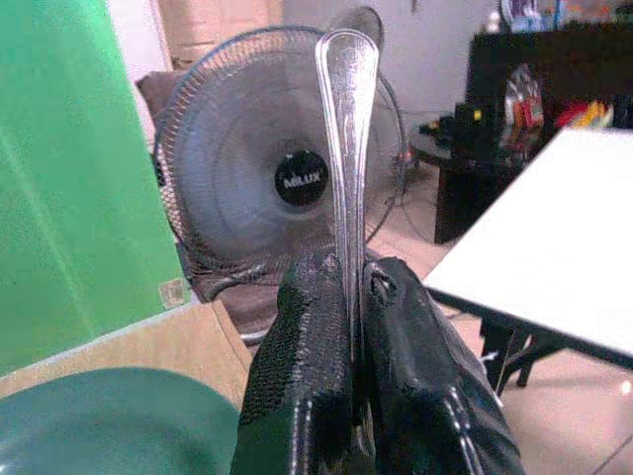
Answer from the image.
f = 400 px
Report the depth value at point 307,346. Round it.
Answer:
Estimated at 6 cm.
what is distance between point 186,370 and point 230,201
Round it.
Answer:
Roughly 39 cm in a straight line.
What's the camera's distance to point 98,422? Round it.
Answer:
25 cm or so.
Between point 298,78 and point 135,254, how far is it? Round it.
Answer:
I get 41 cm.
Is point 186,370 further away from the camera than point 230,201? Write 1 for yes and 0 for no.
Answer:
0
